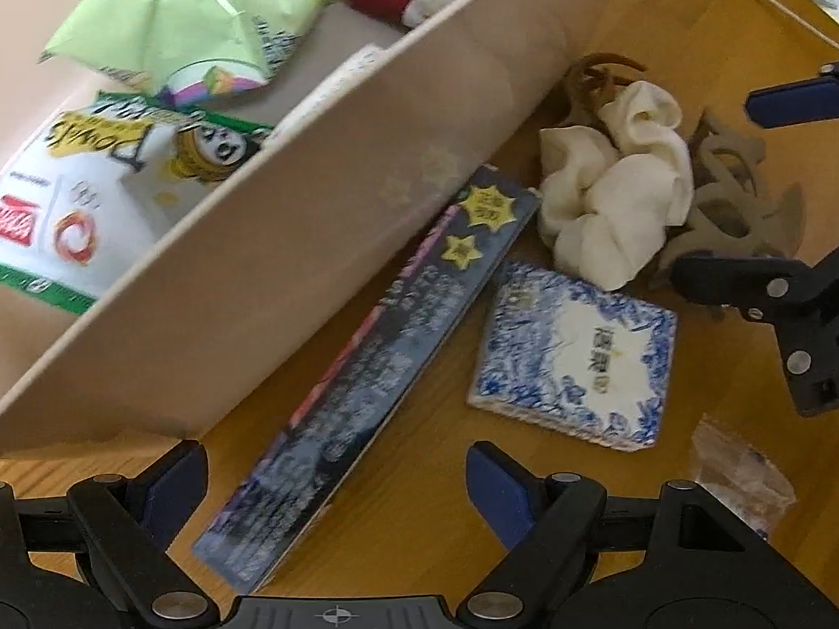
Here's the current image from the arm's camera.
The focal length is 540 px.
lens-to-beige bin distance	11.9 centimeters.
the long dark box - width	2.4 centimeters.
distance the beige bin near (x=311, y=254) to the long dark box near (x=369, y=370)	5.5 centimeters.
